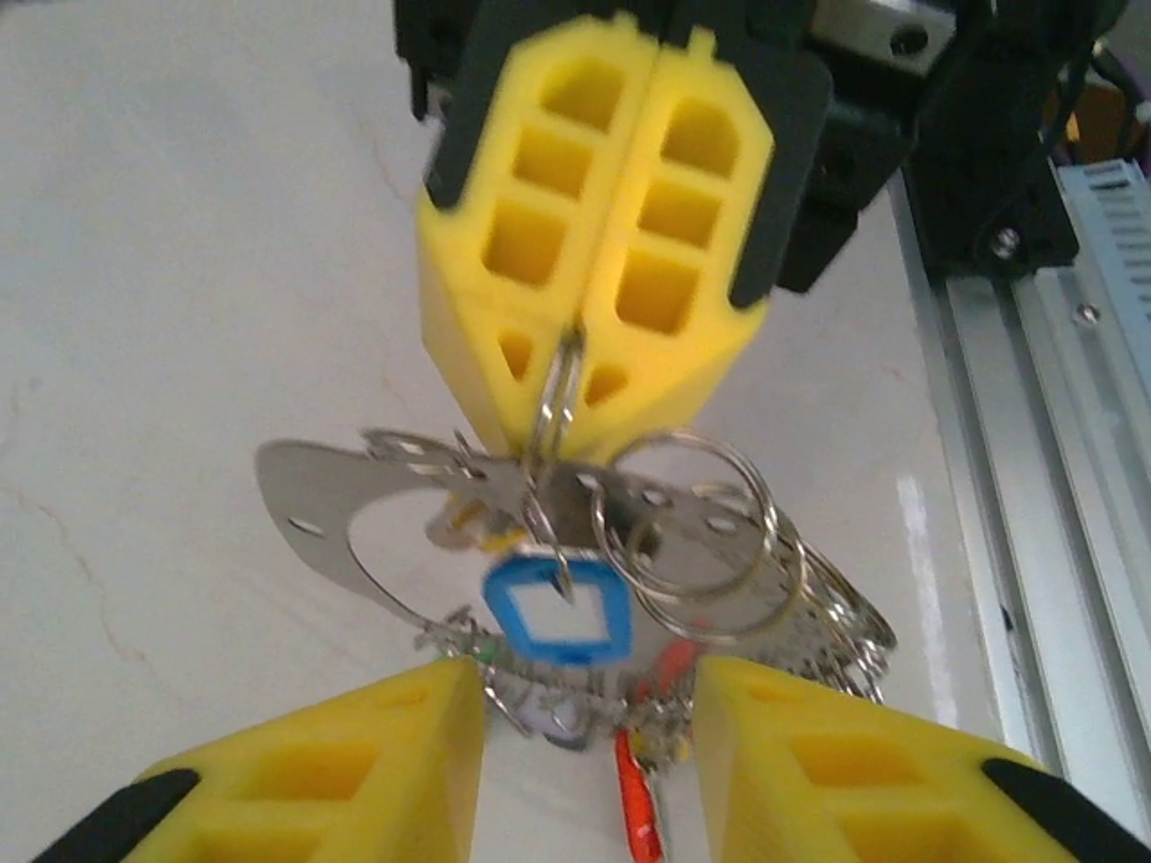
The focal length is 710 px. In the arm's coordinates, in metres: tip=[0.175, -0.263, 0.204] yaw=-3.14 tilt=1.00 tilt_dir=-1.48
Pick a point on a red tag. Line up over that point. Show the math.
Red tag: at (639, 800)
Spot straight below the gripper: (660, 795)
Gap right in the picture ≈ -0.007 m
Gap up in the picture ≈ -0.003 m
Picture right, in the arm's axes = (cos(yaw), sin(yaw)) = (cos(-3.14), sin(-3.14)) = (-1.000, -0.002)
Picture up, in the arm's axes = (-sin(yaw), cos(yaw)) = (0.002, -1.000)
Move = gap right × picture right + gap up × picture up = -0.007 × (-1.000, -0.002) + (-0.003) × (0.002, -1.000) = (0.007, 0.003) m
Goal = tip + move = (0.175, -0.263) + (0.007, 0.003) = (0.182, -0.260) m
Distance to move = √(0.007² + 0.003²) = 0.008 m
Lined up already (within 0.02 m)? 0.008 < 0.02, so yes
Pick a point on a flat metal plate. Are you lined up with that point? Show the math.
Flat metal plate: at (335, 513)
Spot straight below the gripper: (660, 795)
Gap right in the picture ≈ -0.043 m
Gap up in the picture ≈ 0.031 m
Picture right, in the arm's axes = (cos(yaw), sin(yaw)) = (cos(-3.14), sin(-3.14)) = (-1.000, -0.002)
Picture up, in the arm's axes = (-sin(yaw), cos(yaw)) = (0.002, -1.000)
Move = gap right × picture right + gap up × picture up = -0.043 × (-1.000, -0.002) + 0.031 × (0.002, -1.000) = (0.043, -0.031) m
Goal = tip + move = (0.175, -0.263) + (0.043, -0.031) = (0.218, -0.294) m
Distance to move = √(0.043² + (-0.031)²) = 0.053 m
Lined up (within 0.02 m)? 0.053 ≥ 0.02, so no
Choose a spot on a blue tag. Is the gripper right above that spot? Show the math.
Blue tag: at (558, 612)
Spot straight below the gripper: (660, 795)
Gap right in the picture ≈ -0.008 m
Gap up in the picture ≈ 0.017 m
Picture right, in the arm's axes = (cos(yaw), sin(yaw)) = (cos(-3.14), sin(-3.14)) = (-1.000, -0.002)
Picture up, in the arm's axes = (-sin(yaw), cos(yaw)) = (0.002, -1.000)
Move = gap right × picture right + gap up × picture up = -0.008 × (-1.000, -0.002) + 0.017 × (0.002, -1.000) = (0.008, -0.017) m
Goal = tip + move = (0.175, -0.263) + (0.008, -0.017) = (0.183, -0.280) m
Distance to move = √(0.008² + (-0.017)²) = 0.019 m
Lined up (within 0.02 m)? 0.019 < 0.02, so yes
